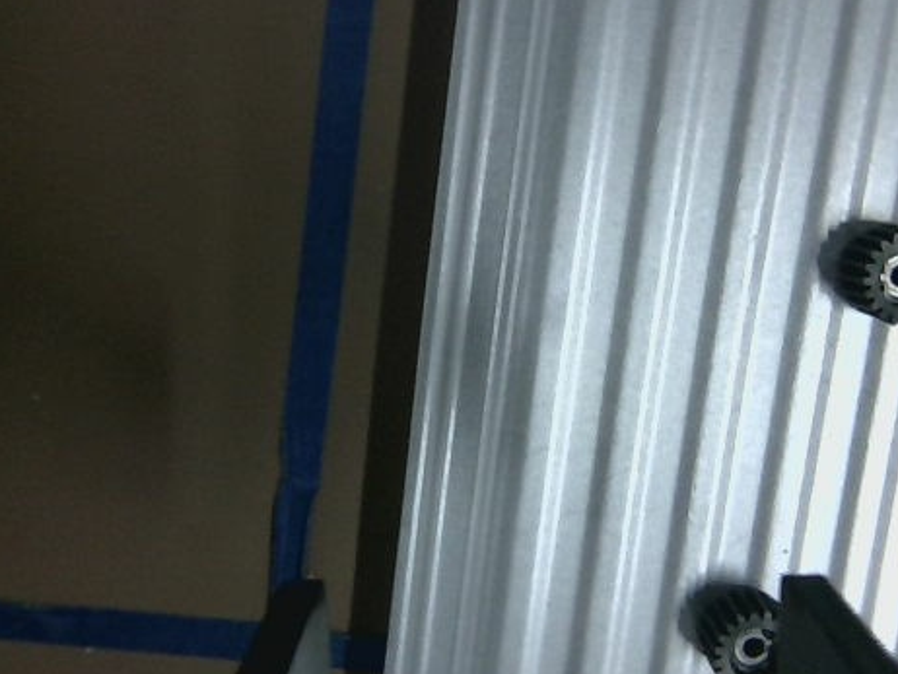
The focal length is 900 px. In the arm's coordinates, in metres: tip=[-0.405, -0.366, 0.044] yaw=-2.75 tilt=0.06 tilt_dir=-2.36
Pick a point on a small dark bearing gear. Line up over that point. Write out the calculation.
Small dark bearing gear: at (891, 269)
Going straight down, the gripper lands at: (521, 519)
Gap right in the picture ≈ 0.082 m
Gap up in the picture ≈ 0.057 m
Picture right, in the arm's axes = (cos(yaw), sin(yaw)) = (cos(-2.75), sin(-2.75)) = (-0.924, -0.382)
Picture up, in the arm's axes = (-sin(yaw), cos(yaw)) = (0.382, -0.924)
Move = gap right × picture right + gap up × picture up = 0.082 × (-0.924, -0.382) + 0.057 × (0.382, -0.924) = (-0.054, -0.084) m
Target = tip + move = (-0.405, -0.366) + (-0.054, -0.084) = (-0.459, -0.450) m
Length of the move = √((-0.054)² + (-0.084)²) = 0.100 m
Lined up to begin with (within 0.02 m)? 0.100 ≥ 0.02, so no
